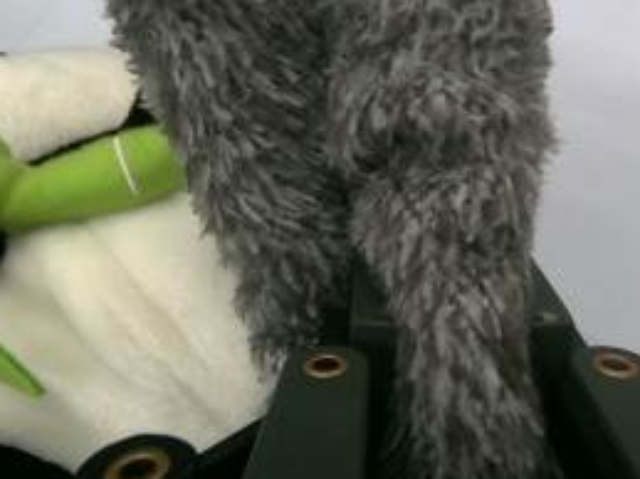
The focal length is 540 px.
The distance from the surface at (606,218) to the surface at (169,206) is 15.6 centimetres.
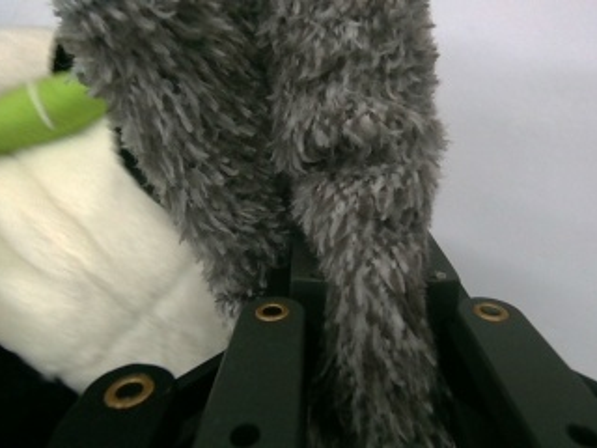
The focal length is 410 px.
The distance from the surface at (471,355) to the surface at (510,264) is 11.8 centimetres.
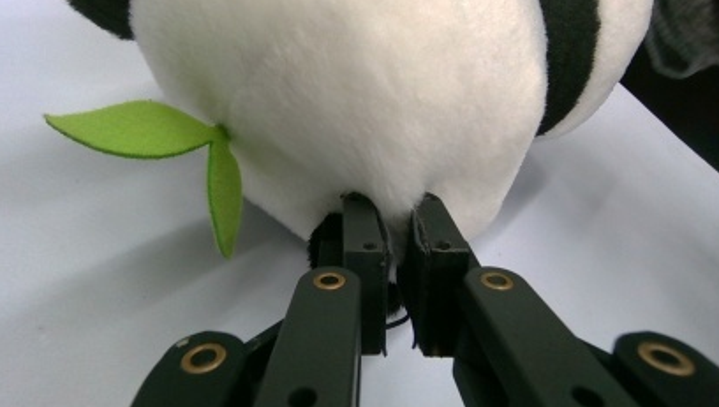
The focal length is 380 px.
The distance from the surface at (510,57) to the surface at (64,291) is 14.5 centimetres.
